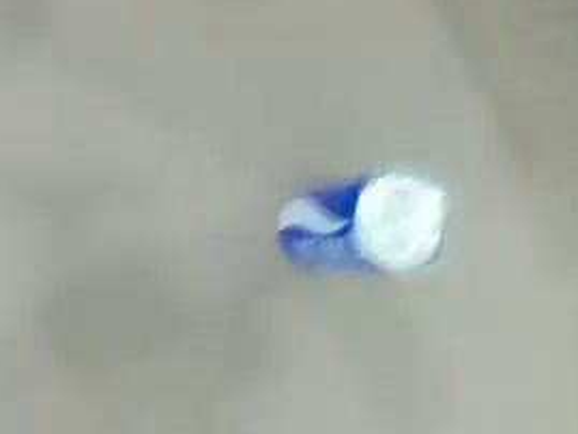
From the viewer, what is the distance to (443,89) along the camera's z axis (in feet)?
1.664

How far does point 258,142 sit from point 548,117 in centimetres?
21.2

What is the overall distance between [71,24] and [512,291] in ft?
1.093

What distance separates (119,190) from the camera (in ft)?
1.462

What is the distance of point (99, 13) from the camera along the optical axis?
44.6 cm

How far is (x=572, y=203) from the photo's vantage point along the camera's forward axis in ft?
1.750

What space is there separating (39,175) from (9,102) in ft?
0.153

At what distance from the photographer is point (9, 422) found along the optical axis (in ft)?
1.379

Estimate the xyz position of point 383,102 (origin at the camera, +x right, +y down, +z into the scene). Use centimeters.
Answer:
(6.1, -7.4, 49.4)

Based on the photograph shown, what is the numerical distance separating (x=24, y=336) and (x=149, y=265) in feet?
0.275

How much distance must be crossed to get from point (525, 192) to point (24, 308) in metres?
0.335

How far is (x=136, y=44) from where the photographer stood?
0.451m

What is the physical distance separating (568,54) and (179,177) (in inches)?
11.63

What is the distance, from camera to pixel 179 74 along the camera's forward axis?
0.458 meters

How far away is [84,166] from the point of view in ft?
1.445

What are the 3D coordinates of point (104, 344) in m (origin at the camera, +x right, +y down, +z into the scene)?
(-0.107, 0.073, 0.439)

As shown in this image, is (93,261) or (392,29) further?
(392,29)

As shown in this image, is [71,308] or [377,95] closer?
[71,308]

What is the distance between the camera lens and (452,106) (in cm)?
50.8

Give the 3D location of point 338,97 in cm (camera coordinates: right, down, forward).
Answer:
(3.1, -7.5, 48.6)

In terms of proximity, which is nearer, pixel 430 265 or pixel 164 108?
pixel 164 108
